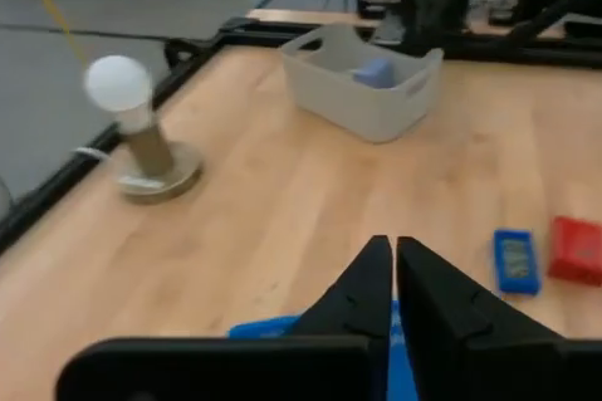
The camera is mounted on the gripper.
est. distance the round stand at (x=175, y=179) to the red block at (x=578, y=248) (cm): 41.9
the blue rectangle aperture needed (cm): 3.6
the red block camera distance (cm): 35.7
the round stand camera range (cm): 46.2
